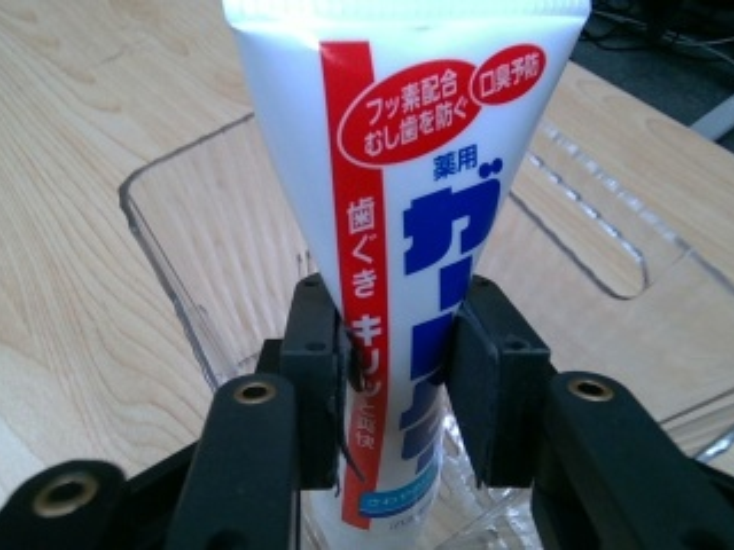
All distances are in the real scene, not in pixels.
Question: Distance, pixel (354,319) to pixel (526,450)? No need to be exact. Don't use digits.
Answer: Three centimetres

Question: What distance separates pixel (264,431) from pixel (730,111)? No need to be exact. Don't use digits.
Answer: One hundred fifty-nine centimetres

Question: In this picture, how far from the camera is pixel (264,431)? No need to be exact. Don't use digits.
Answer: Six centimetres

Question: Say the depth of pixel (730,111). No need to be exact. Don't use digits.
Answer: One hundred twenty-eight centimetres

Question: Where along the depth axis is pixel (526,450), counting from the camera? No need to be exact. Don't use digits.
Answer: Eight centimetres

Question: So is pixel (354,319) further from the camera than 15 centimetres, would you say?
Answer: No

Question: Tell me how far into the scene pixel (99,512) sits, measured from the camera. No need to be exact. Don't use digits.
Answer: Five centimetres

